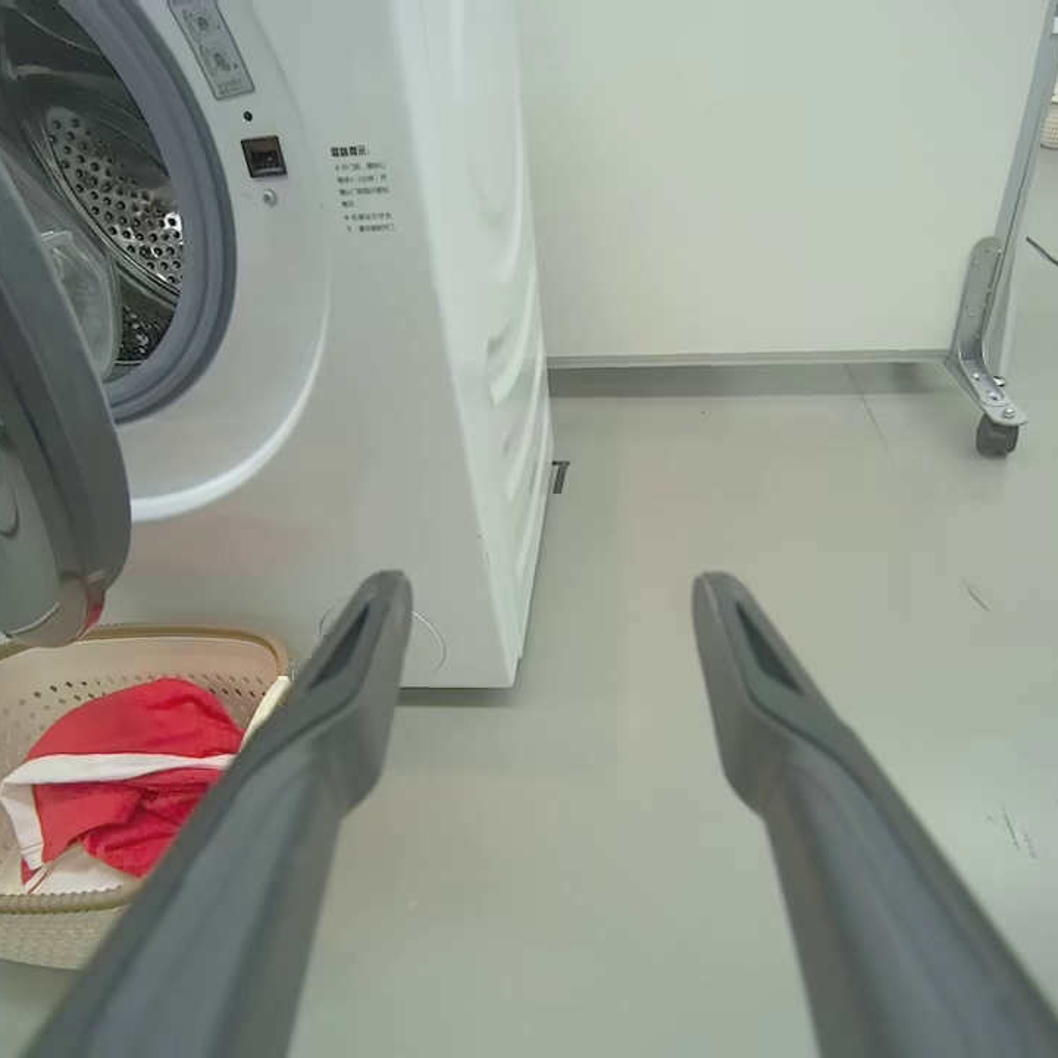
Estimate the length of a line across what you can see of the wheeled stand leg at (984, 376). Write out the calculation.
Actual size ≈ 24.4 cm
Edge pixels: (969, 266), (995, 455)
Size in pixels = √((995 - 969)² + (455 - 266)²) = 191 px
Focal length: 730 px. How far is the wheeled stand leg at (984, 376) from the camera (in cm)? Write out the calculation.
Depth = focal length × actual size / size in pixels = 730 × 24.4 / 191 = 93.3 cm
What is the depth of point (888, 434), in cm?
95.5
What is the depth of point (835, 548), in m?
0.780
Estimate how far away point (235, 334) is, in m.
0.462
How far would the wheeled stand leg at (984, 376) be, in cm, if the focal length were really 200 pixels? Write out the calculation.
Depth = focal length × actual size / size in pixels = 200 × 24.4 / 191 = 25.5 cm
